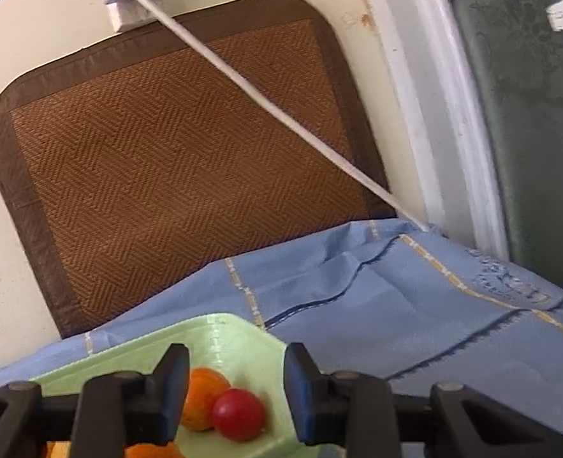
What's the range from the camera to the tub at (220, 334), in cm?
29.1 cm or so.
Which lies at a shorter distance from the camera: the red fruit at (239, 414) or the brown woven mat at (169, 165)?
The red fruit is closer to the camera.
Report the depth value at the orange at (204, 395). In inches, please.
The depth is 9.7 in.
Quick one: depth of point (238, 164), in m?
Its depth is about 0.475 m.
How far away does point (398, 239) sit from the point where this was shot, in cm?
I'd estimate 42.3 cm.
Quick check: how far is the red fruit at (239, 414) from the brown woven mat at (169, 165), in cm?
I'd say 29.6 cm.
